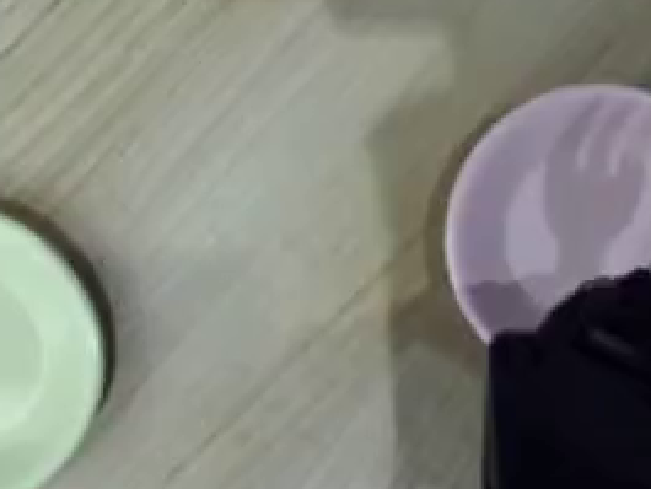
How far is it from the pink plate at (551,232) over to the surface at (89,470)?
The distance from the pink plate at (551,232) to the surface at (89,470) is 0.137 m.
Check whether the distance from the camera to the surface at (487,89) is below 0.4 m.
Yes
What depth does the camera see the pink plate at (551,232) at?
The pink plate at (551,232) is at a depth of 0.231 m.
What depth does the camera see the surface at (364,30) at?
Relative to the camera, the surface at (364,30) sits at a depth of 0.233 m.
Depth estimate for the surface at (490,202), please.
The surface at (490,202) lies at roughly 0.228 m from the camera.
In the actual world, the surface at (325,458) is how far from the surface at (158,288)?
The real-world distance between the surface at (325,458) and the surface at (158,288) is approximately 0.063 m.
